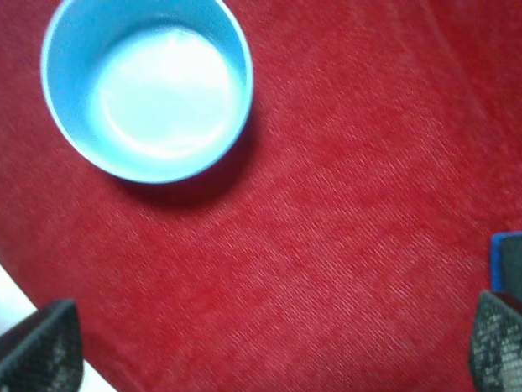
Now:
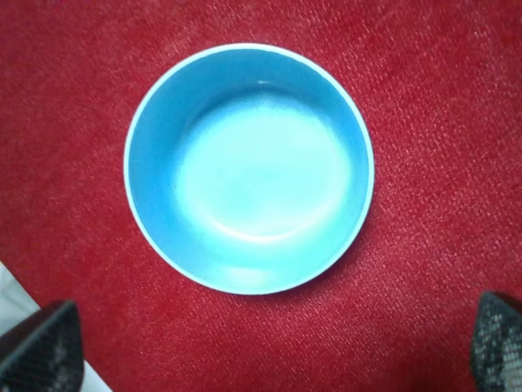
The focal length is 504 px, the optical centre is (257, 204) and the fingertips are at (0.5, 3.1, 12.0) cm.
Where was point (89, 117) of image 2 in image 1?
[14, 45]
